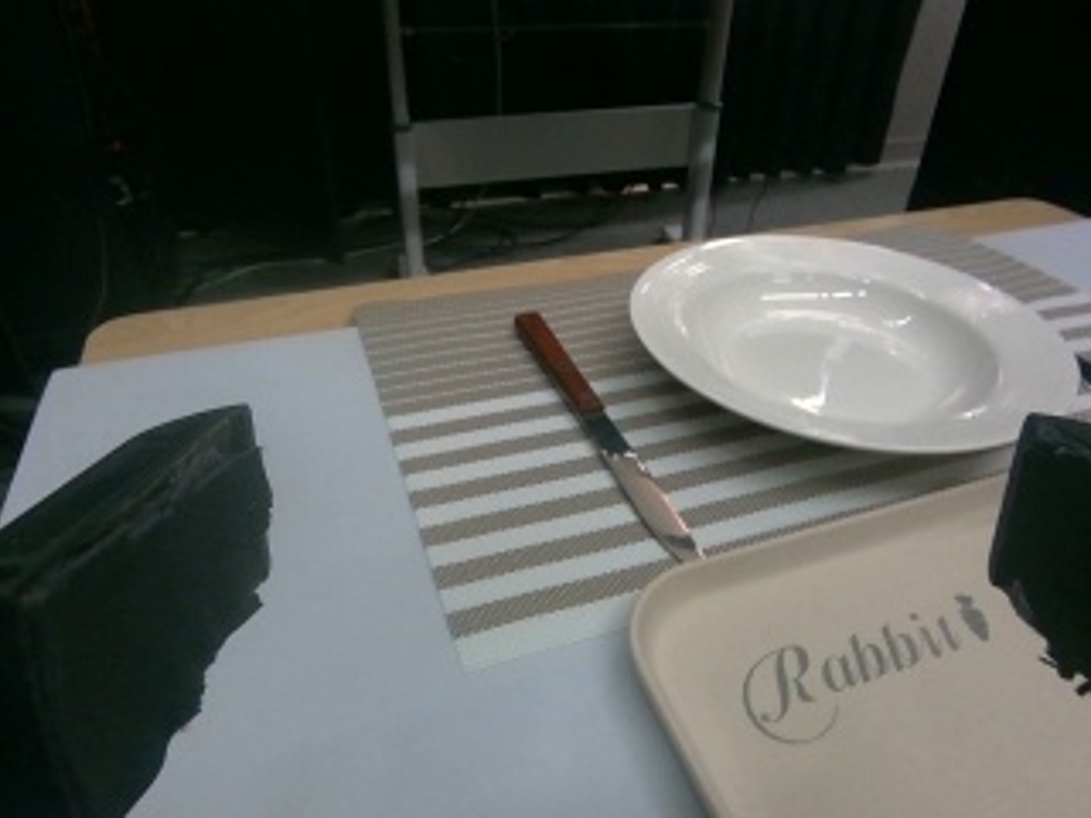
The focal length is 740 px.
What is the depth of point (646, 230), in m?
2.181
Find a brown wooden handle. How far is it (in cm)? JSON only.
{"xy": [540, 342], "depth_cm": 39.8}
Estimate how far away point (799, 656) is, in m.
0.247
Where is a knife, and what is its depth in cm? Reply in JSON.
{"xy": [642, 489], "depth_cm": 31.4}
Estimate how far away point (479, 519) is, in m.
0.301
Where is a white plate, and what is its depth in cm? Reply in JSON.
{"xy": [843, 339], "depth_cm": 41.3}
